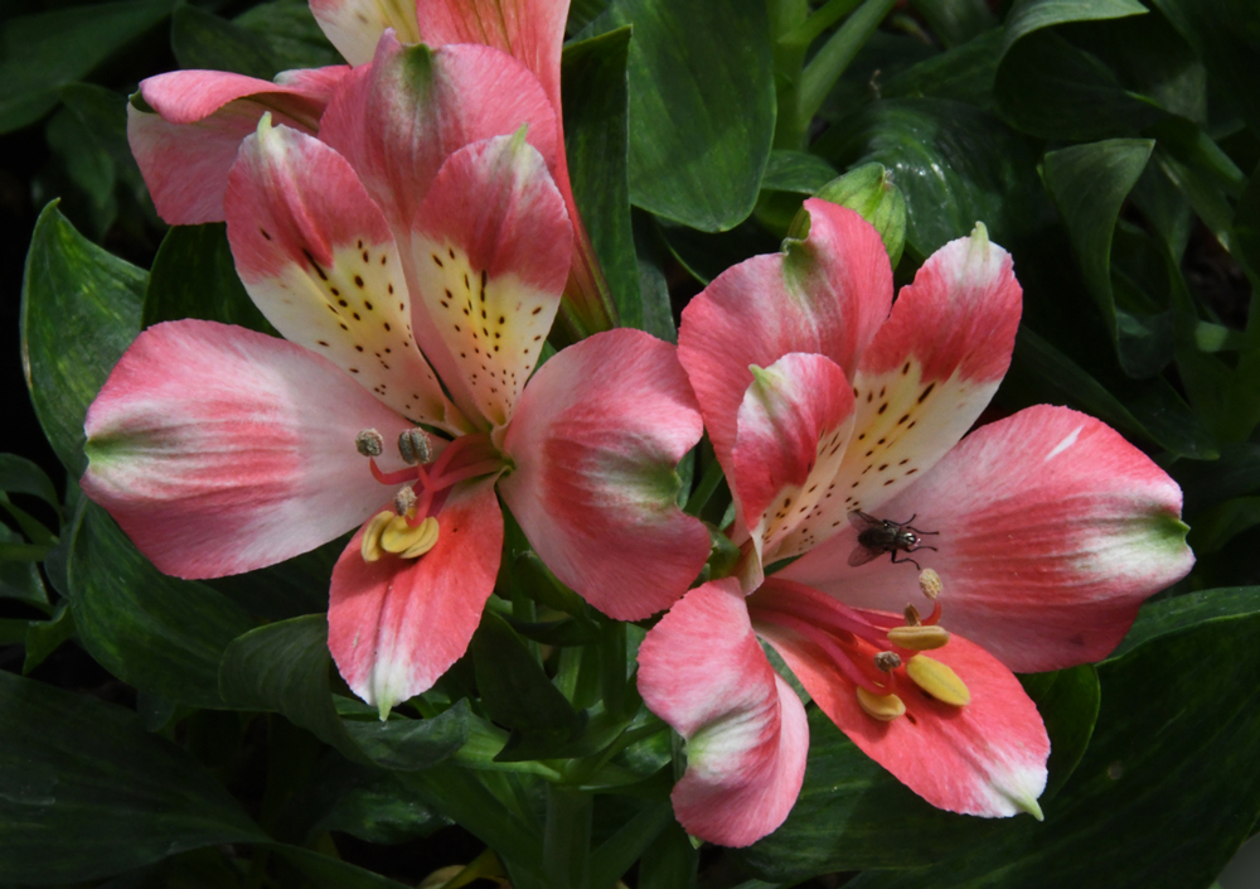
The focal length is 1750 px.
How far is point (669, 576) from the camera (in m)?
0.153
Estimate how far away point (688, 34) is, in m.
0.240
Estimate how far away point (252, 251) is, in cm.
16.8
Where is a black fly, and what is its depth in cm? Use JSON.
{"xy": [886, 539], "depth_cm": 17.1}
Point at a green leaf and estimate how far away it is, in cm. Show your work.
Location: (604, 159)
Edge pixels: (591, 38), (624, 325)
Size in the image = √((624 - 591)² + (325 - 38)²) = 289 px
Physical size ≈ 3.4 cm
Depth = focal length × physical size / size in the image = 1750 × 3.4 / 289 = 20.6 cm
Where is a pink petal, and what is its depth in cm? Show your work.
Location: (1030, 541)
Edge pixels: (784, 575), (1177, 515)
Size in the image = √((1177 - 784)² + (575 - 515)²) = 398 px
Physical size ≈ 3.8 cm
Depth = focal length × physical size / size in the image = 1750 × 3.8 / 398 = 16.7 cm
